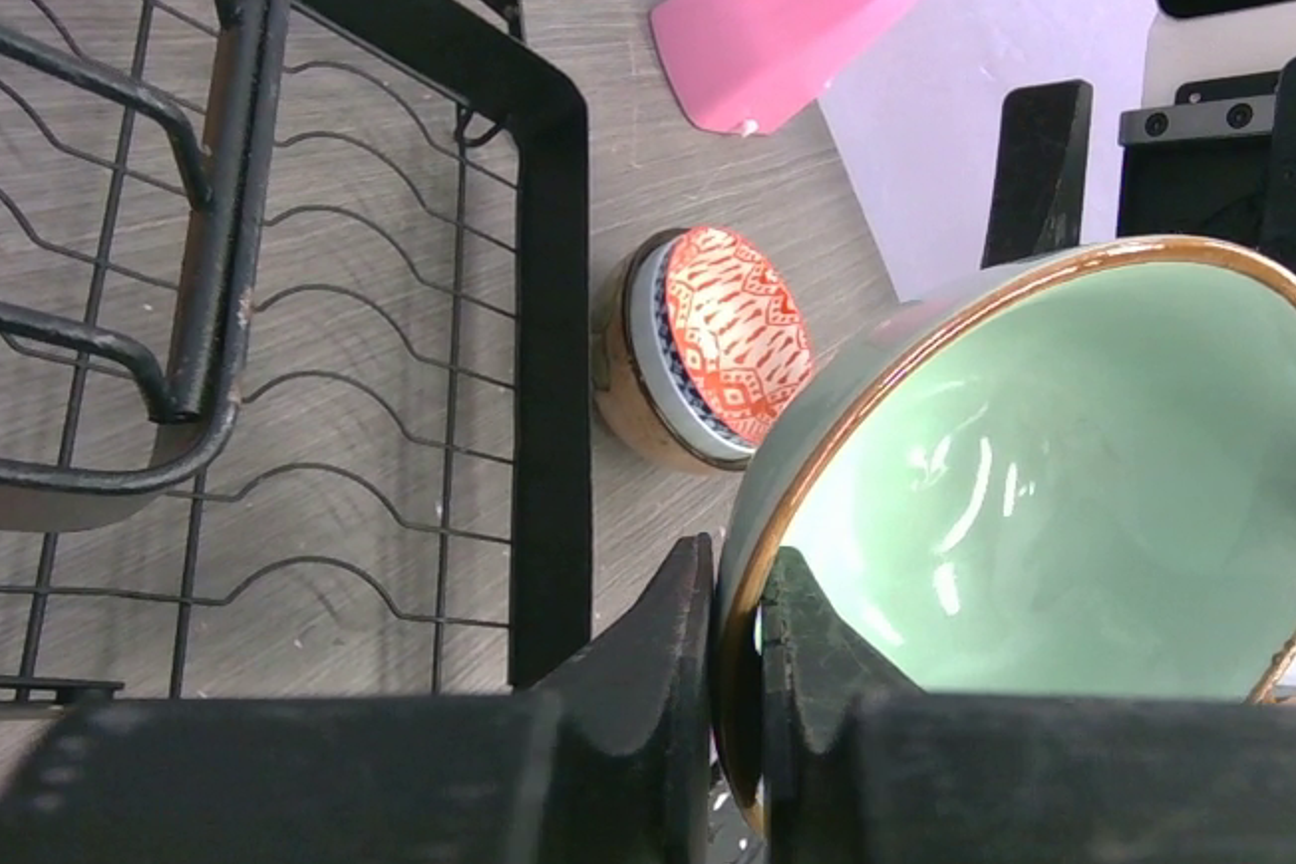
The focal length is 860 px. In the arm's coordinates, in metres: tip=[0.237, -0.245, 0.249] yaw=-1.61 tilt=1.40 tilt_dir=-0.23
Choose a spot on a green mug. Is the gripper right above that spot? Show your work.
Green mug: at (1048, 473)
Going straight down, the gripper lands at: (236, 693)
Offset right in the picture ≈ 0.048 m
Offset up in the picture ≈ 0.020 m
Picture right, in the arm's axes = (cos(yaw), sin(yaw)) = (cos(-1.61), sin(-1.61)) = (-0.039, -0.999)
Picture up, in the arm's axes = (-sin(yaw), cos(yaw)) = (0.999, -0.039)
Move = offset right × picture right + offset up × picture up = 0.048 × (-0.039, -0.999) + 0.020 × (0.999, -0.039) = (0.018, -0.049) m
Goal = tip + move = (0.237, -0.245) + (0.018, -0.049) = (0.255, -0.294) m
Distance to move = √(0.018² + (-0.049)²) = 0.052 m
Lined up (within 0.02 m)? 0.052 ≥ 0.02, so no
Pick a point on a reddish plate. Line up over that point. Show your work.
Reddish plate: at (738, 328)
Going straight down, the gripper lands at: (236, 693)
Offset right in the picture ≈ 0.169 m
Offset up in the picture ≈ 0.196 m
Picture right, in the arm's axes = (cos(yaw), sin(yaw)) = (cos(-1.61), sin(-1.61)) = (-0.039, -0.999)
Picture up, in the arm's axes = (-sin(yaw), cos(yaw)) = (0.999, -0.039)
Move = offset right × picture right + offset up × picture up = 0.169 × (-0.039, -0.999) + 0.196 × (0.999, -0.039) = (0.189, -0.176) m
Goal = tip + move = (0.237, -0.245) + (0.189, -0.176) = (0.426, -0.421) m
Distance to move = √(0.189² + (-0.176)²) = 0.258 m
Lined up to begin with (within 0.02 m)? 0.258 ≥ 0.02, so no
